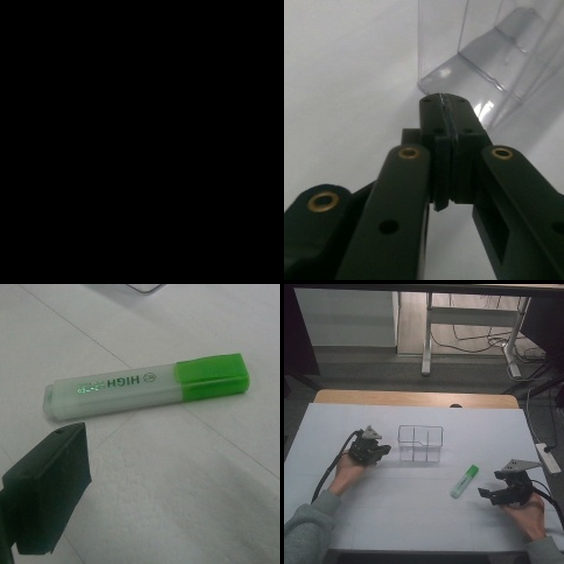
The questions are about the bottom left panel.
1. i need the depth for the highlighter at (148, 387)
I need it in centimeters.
14.9 centimeters
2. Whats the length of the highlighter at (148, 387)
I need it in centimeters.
12.0 centimeters
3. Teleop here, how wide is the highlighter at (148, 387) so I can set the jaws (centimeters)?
2.4 centimeters
